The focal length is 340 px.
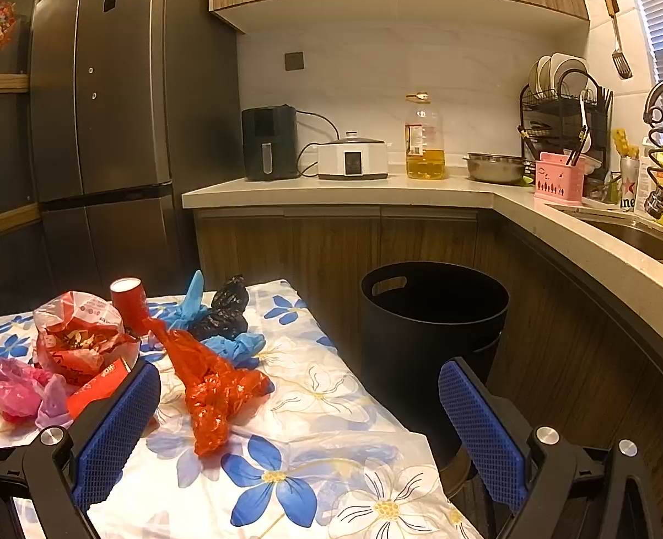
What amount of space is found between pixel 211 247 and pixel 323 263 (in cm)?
38.5

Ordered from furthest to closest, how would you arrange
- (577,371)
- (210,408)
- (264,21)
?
(264,21) > (577,371) > (210,408)

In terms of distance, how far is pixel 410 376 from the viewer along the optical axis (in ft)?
1.365

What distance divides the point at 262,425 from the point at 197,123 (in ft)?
3.633

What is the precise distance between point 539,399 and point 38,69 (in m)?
1.936

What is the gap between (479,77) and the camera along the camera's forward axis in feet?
4.112

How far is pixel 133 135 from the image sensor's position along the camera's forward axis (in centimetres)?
86.2

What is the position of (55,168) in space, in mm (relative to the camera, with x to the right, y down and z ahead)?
(-1040, -394, 941)

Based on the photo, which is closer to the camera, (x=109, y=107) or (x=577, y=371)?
(x=577, y=371)

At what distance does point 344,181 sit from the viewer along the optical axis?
43.45 inches

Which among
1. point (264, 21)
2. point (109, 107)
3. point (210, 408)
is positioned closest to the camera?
point (210, 408)

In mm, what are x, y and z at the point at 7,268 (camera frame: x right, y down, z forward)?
(-1332, -4, 934)

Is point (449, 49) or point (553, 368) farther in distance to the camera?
point (449, 49)

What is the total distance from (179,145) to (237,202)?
289mm

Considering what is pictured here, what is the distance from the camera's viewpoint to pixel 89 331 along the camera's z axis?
0.320 m

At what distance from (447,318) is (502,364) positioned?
38.5 centimetres

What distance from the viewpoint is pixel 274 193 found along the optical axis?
0.999 m

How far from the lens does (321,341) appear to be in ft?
1.654

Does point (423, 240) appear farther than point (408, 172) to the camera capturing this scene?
No

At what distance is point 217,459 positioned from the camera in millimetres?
279

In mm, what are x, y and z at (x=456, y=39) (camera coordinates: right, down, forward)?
(591, -1020, 1205)

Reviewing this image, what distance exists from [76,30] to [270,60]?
2.921 feet

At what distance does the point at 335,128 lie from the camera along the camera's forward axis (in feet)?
4.663
